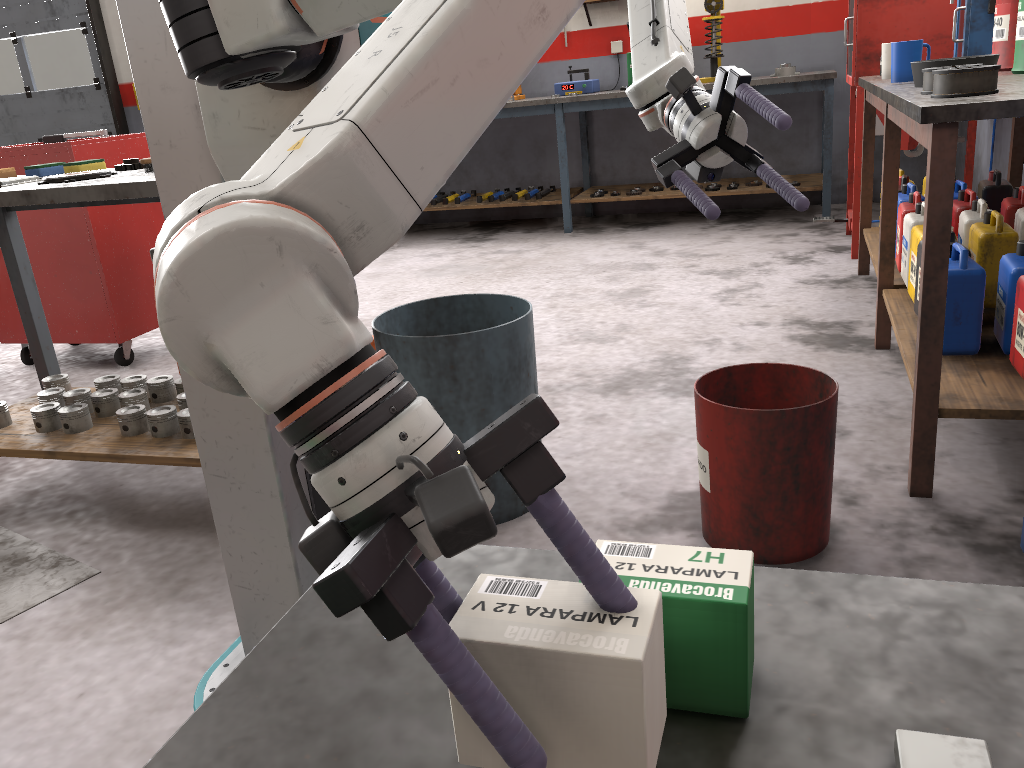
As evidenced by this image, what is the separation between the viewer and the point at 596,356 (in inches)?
131.99

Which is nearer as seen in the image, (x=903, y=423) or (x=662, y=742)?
(x=662, y=742)

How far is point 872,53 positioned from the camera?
4135mm

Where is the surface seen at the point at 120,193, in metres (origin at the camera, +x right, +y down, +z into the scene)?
(-0.864, -0.420, 1.916)

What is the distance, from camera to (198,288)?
0.368 metres

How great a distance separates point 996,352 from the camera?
232.2 centimetres

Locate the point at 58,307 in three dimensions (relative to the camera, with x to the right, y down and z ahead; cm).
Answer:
(-197.5, -33.3, 378.2)

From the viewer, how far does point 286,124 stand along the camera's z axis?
0.910 m

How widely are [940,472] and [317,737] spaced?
2044mm

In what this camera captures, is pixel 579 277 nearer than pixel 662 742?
No

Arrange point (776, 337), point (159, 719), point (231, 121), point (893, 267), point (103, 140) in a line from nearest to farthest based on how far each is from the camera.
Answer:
point (231, 121)
point (159, 719)
point (893, 267)
point (776, 337)
point (103, 140)

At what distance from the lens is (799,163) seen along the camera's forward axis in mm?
6116

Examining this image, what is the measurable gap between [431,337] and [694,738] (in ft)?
5.018

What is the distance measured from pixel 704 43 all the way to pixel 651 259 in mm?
2054

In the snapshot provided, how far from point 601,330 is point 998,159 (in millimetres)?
2361

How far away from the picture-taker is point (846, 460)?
7.555 ft

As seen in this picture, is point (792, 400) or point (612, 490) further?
point (612, 490)

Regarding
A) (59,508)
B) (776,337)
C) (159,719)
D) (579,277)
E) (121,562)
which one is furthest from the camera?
(579,277)

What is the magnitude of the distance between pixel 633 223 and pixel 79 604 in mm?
4863

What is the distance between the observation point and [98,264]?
3636 millimetres

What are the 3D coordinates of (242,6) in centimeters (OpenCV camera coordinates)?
(-22.3, -31.3, 72.0)

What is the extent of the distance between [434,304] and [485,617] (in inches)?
76.40

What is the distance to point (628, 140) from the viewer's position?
6.416 meters
